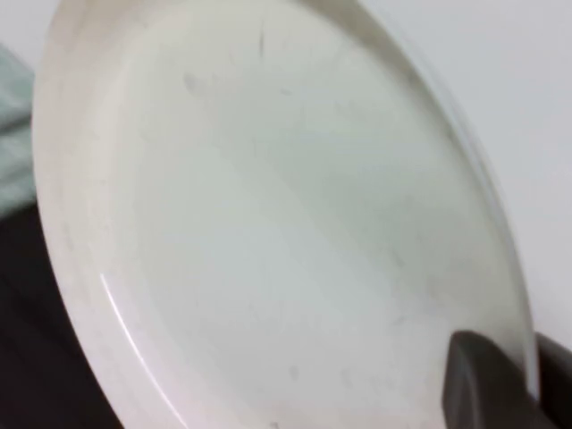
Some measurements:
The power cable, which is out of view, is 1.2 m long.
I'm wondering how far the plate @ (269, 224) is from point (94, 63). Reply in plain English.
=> The distance is about 7.3 centimetres.
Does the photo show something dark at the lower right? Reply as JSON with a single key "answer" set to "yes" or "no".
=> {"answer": "yes"}
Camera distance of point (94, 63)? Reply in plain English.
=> Close to 16.5 centimetres.
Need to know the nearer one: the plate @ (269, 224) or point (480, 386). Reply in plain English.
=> Point (480, 386), by the look of it.
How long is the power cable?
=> 1.2 m
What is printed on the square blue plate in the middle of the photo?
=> The plate is white and rounded, not square and blue.
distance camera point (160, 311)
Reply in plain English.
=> I'd say 20.6 centimetres.
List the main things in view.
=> White plate, dark gripper finger, pale background
